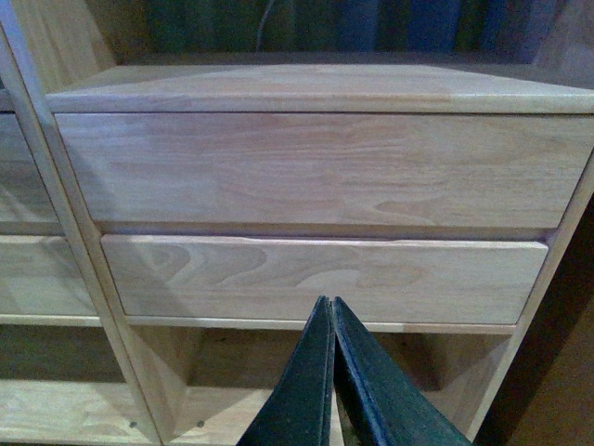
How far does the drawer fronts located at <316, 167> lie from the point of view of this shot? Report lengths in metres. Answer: It's 0.389 metres away.
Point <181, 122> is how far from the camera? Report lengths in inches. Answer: Point <181, 122> sits about 14.6 inches away.
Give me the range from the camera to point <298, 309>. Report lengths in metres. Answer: Around 0.509 metres.
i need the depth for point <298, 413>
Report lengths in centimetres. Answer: Looks like 6.1 centimetres.
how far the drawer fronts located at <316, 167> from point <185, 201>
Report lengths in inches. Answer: About 6.1 inches.
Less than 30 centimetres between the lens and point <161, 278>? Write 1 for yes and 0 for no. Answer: 0
